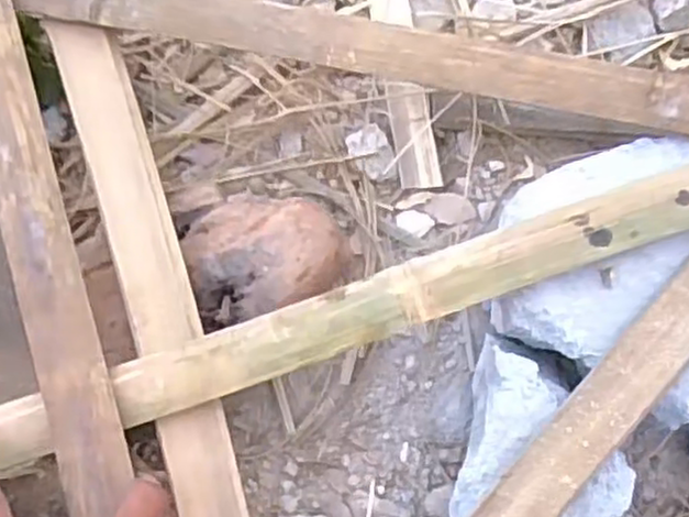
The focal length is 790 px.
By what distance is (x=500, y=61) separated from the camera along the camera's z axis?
0.431 meters

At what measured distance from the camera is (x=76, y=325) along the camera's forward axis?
0.424 m

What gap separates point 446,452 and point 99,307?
0.226 m

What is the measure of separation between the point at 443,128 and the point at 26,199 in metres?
0.253

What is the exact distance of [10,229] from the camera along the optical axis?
442 millimetres

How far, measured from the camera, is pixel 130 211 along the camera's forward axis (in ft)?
1.517

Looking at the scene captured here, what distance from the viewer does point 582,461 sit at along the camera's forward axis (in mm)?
387

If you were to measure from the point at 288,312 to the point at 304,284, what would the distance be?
0.053m

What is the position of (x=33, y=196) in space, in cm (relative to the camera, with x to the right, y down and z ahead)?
(-16.4, -3.1, 44.5)

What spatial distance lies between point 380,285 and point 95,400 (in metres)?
0.156

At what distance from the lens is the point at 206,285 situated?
0.475 m

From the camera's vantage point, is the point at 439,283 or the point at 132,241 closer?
the point at 439,283

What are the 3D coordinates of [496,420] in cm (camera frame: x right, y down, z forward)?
(8.3, 8.9, 42.1)

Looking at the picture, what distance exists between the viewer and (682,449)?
1.574 ft

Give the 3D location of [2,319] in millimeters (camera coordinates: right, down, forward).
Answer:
(-189, 36, 462)

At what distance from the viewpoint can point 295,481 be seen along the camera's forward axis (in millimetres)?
495

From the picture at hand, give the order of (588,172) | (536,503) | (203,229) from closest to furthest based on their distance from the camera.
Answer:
(536,503)
(588,172)
(203,229)

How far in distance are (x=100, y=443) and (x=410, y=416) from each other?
0.626ft

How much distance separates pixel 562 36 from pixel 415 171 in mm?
132

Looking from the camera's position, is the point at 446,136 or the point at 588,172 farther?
the point at 446,136

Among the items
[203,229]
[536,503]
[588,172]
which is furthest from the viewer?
[203,229]

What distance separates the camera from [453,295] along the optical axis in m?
0.404

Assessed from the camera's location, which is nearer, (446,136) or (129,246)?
(129,246)
